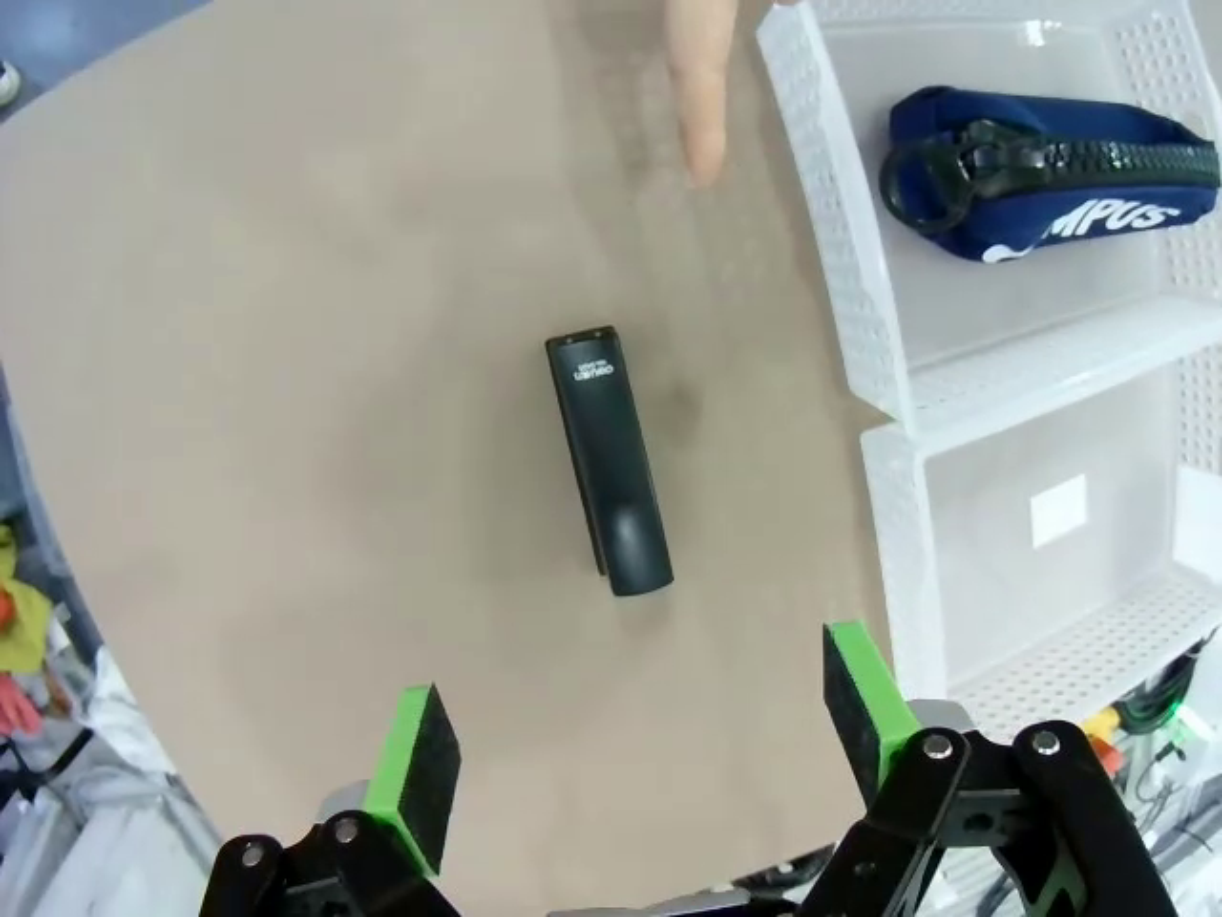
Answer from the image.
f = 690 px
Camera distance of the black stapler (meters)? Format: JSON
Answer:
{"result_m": 0.284}
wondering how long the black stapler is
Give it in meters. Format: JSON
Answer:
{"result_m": 0.112}
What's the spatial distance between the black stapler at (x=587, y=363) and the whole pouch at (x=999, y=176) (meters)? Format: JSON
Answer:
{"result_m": 0.194}
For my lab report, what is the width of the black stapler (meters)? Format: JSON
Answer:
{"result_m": 0.031}
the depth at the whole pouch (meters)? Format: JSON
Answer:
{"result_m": 0.240}
